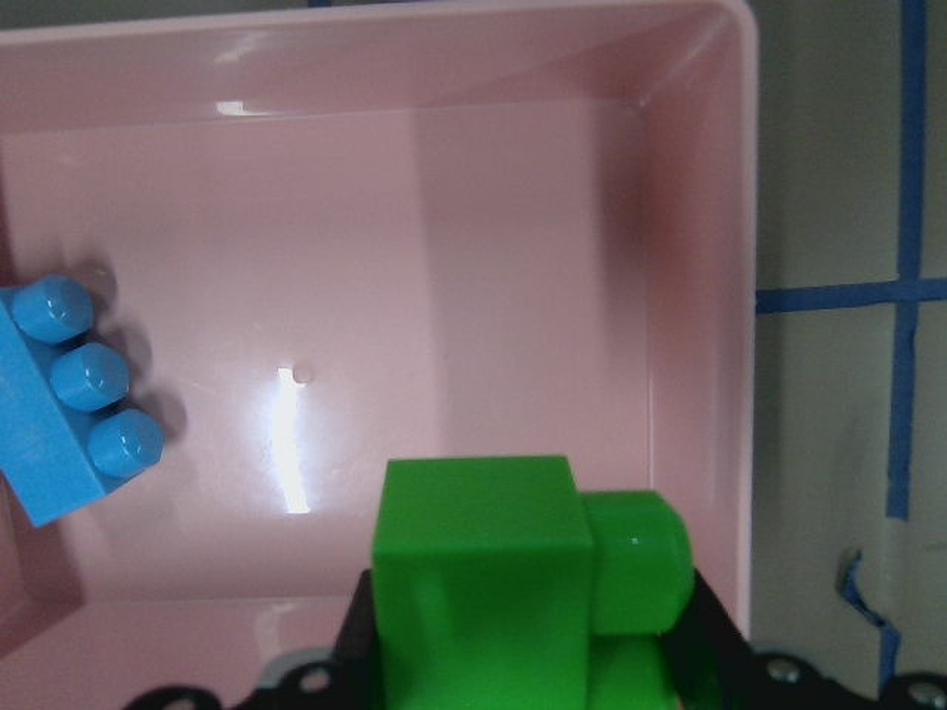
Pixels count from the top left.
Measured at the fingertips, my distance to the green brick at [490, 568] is 4.9 centimeters.
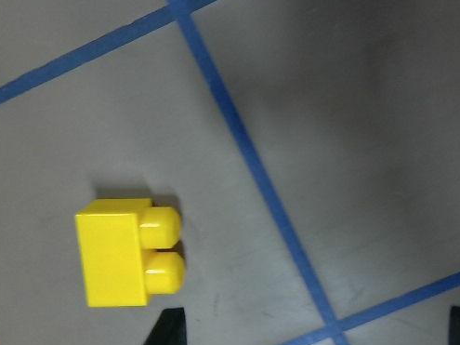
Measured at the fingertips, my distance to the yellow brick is 14.9 centimeters.
